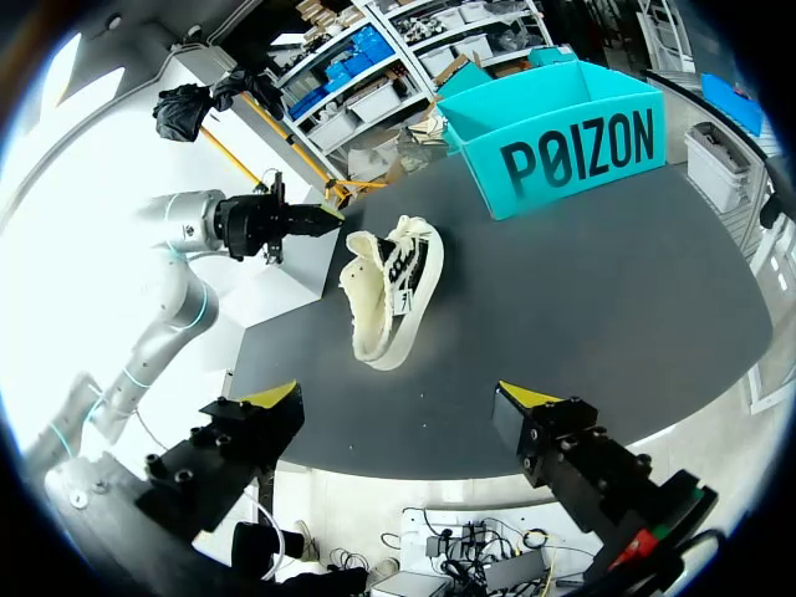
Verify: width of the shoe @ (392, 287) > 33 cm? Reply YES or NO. NO
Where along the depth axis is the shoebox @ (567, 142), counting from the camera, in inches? 10.7 in
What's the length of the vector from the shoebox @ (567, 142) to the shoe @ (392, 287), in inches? 13.3 in
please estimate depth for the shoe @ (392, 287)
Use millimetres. 340 mm
